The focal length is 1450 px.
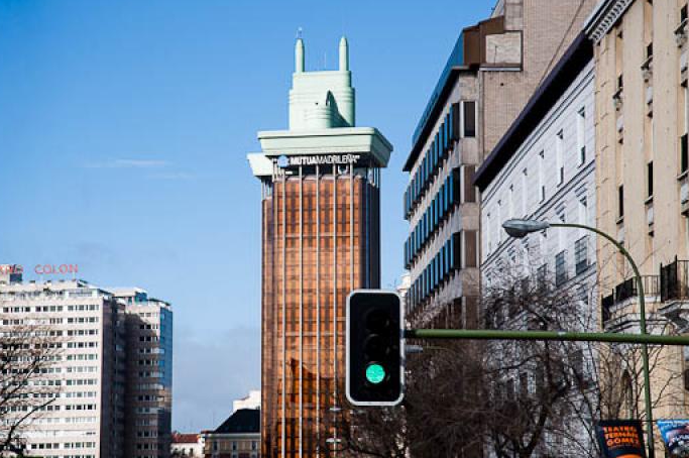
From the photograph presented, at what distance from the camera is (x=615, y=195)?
1864 inches

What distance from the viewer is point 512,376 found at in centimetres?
5340

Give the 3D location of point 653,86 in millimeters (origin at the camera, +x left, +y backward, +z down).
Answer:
(-9093, -42774, -4204)

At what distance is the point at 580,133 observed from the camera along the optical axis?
53205mm

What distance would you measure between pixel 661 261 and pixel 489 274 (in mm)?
30481

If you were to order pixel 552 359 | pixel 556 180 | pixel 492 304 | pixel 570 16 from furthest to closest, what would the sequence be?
1. pixel 570 16
2. pixel 556 180
3. pixel 492 304
4. pixel 552 359

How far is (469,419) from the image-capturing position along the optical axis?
39960 mm

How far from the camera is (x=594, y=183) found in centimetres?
5038

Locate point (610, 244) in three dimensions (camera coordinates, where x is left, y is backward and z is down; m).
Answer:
(-8.78, -47.83, 0.52)

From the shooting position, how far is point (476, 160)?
260 ft

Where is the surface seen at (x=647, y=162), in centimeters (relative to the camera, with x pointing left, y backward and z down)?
(-912, -4372, -199)

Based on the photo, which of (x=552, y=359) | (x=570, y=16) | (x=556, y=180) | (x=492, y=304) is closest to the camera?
(x=552, y=359)

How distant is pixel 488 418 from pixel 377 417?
46.6 ft

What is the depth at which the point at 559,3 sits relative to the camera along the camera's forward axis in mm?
79385

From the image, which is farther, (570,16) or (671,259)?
(570,16)

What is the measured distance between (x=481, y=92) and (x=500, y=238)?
36.0 feet

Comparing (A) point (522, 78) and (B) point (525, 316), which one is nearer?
(B) point (525, 316)

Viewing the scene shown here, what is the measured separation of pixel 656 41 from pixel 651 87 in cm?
146

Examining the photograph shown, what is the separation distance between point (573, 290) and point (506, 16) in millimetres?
33218

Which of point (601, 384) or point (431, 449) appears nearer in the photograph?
point (601, 384)

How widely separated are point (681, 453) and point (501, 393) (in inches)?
484

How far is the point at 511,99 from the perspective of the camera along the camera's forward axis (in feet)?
262

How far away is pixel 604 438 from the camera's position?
92.9 ft
